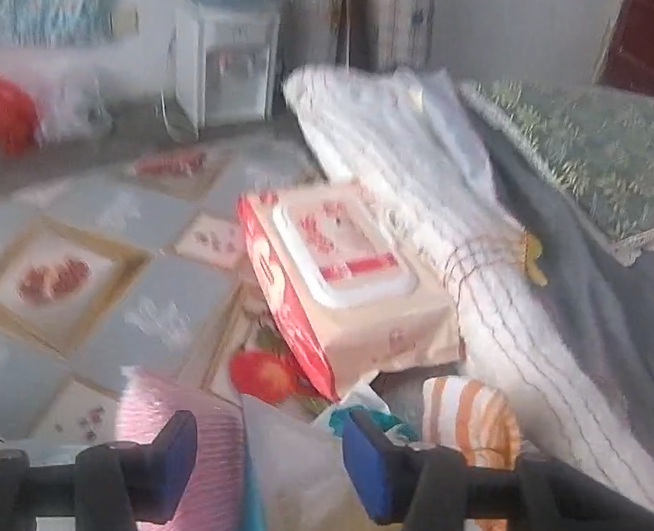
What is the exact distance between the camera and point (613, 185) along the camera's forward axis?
49.4 cm

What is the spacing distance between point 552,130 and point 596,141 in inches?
2.30

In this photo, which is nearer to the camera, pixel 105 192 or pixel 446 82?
pixel 105 192

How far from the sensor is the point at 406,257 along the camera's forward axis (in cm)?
37.4

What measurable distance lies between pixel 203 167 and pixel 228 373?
26.2 cm

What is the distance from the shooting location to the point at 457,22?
186.8 cm

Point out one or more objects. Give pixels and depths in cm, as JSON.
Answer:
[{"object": "striped towel", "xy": [472, 425], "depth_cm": 24.0}]

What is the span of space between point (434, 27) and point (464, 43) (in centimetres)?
17.7

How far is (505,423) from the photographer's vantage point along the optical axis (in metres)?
0.240

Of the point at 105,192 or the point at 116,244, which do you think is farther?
the point at 105,192

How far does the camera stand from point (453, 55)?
195.6 centimetres

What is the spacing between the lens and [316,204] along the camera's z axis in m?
0.402

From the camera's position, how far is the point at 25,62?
1.354 metres

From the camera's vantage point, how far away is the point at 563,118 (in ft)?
1.802

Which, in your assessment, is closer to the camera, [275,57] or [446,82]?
[446,82]

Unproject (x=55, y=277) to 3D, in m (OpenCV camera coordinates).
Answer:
(-0.219, 0.007, 0.385)

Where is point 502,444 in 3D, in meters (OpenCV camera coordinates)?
(0.088, 0.086, 0.239)

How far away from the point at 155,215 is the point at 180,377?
185 mm
